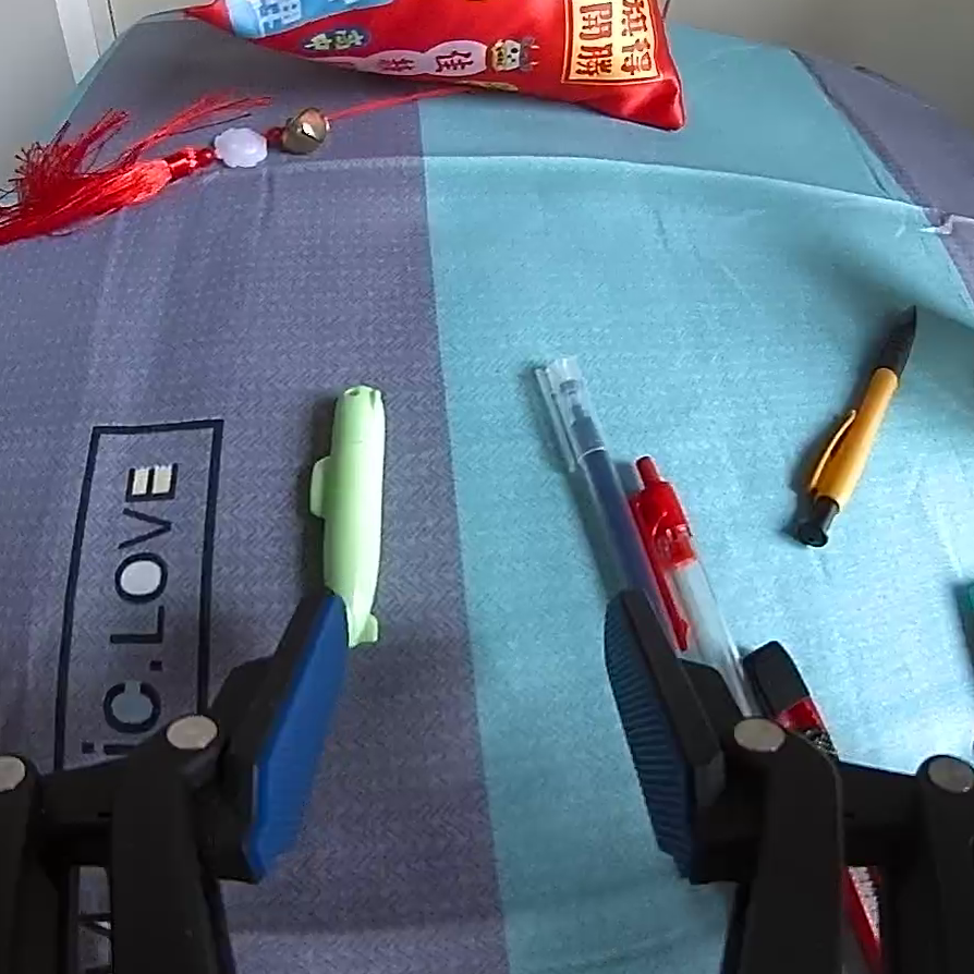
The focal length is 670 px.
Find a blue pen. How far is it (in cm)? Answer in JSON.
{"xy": [593, 470], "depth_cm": 17.7}
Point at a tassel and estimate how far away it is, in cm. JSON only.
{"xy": [60, 190], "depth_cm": 21.0}
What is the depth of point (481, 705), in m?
0.145
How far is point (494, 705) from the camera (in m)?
0.145
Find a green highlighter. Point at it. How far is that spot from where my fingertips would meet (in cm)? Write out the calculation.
Where the fingertips would meet: at (483, 611), depth ≈ 13.1 cm
Green highlighter: at (351, 475), depth ≈ 16.1 cm
Forward = object depth - fingertip depth = 16.1 - 13.1 = 3.0 cm
Right of the fingertips ≈ -3.2 cm
Down from the fingertips ≈ -2.5 cm
Total distance = √(forward² + right² + down²) = √(3.0² + (-3.2)² + (-2.5)²) = 5.0 cm
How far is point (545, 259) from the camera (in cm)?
22.1
